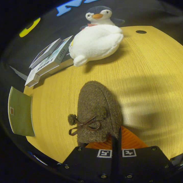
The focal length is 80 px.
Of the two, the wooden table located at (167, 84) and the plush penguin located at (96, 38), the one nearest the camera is the wooden table.
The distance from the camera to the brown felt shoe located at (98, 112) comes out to 12.4 centimeters.
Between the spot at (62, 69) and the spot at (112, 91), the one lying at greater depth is the spot at (62, 69).
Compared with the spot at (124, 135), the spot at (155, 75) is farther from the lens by 6.7 centimeters.
